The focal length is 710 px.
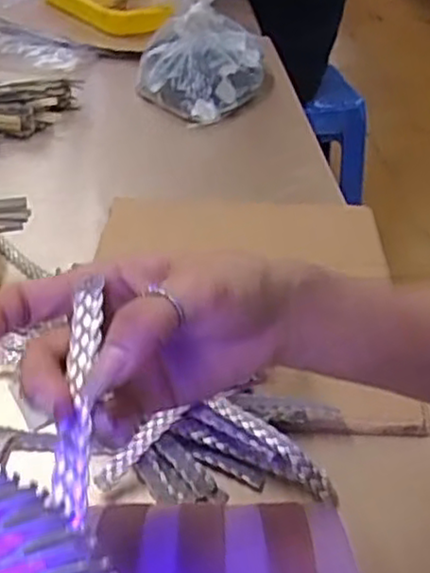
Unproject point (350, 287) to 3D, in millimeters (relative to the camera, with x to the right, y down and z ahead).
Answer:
(65, 0, 349)

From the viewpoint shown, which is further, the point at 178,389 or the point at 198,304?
the point at 178,389

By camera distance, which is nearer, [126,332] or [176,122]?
[126,332]

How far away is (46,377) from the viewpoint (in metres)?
0.26

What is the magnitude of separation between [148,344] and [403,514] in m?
0.27

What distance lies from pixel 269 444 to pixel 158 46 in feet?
2.08

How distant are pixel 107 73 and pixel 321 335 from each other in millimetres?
730

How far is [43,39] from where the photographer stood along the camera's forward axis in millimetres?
1005

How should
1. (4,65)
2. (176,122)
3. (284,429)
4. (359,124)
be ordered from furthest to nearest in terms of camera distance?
1. (359,124)
2. (4,65)
3. (176,122)
4. (284,429)

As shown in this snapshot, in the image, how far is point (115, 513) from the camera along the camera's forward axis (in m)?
0.35

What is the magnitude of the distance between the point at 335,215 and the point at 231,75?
27.0 centimetres

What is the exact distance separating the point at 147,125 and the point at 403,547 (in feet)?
1.95

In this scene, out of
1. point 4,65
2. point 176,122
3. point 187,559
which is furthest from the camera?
point 4,65

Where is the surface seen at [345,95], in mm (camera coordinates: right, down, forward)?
(278, -409, 1535)

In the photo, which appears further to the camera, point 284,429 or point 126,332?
point 284,429

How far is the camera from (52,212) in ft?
2.28

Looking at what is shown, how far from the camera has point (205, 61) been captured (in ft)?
2.85

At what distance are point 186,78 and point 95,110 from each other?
12.2cm

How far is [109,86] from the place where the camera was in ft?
3.05

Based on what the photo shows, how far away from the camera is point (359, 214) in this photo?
2.330 feet

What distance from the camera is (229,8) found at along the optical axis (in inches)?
49.17

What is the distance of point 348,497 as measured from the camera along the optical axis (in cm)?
46.5

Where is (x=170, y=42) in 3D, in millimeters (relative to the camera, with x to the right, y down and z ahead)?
(-58, -318, 916)
